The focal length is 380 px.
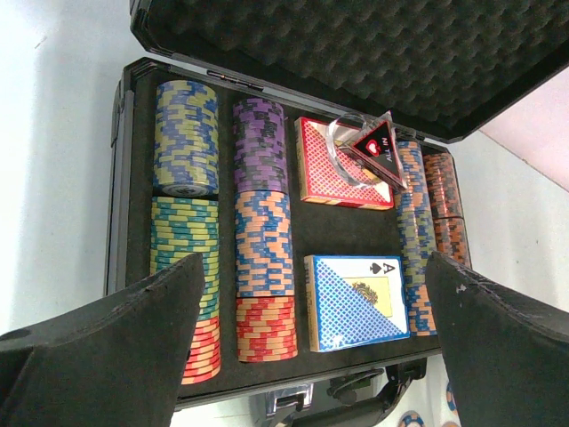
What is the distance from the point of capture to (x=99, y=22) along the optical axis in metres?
0.288

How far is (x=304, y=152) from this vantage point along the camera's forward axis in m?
0.286

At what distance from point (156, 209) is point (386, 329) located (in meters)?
0.185

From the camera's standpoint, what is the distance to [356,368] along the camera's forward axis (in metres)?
0.273

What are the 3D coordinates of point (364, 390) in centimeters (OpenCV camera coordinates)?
(6.4, 14.2, 30.2)

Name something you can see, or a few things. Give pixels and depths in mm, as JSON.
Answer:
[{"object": "triangle", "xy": [379, 149], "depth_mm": 308}, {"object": "chip rows", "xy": [262, 241], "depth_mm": 242}]

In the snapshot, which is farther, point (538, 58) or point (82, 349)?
point (538, 58)

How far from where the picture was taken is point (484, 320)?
0.303ft

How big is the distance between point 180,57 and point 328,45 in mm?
108

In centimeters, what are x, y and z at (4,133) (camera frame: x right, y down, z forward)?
(-16.6, -4.8, 24.2)

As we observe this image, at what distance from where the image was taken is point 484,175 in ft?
1.765

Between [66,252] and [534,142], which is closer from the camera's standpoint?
[66,252]

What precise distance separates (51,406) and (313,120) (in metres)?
0.261

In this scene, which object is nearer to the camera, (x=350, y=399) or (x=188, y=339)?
(x=188, y=339)

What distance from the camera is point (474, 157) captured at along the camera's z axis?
535 millimetres

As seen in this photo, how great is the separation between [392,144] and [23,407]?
0.976ft

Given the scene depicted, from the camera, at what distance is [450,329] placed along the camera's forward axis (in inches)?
4.59

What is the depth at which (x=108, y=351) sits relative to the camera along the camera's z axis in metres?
0.084
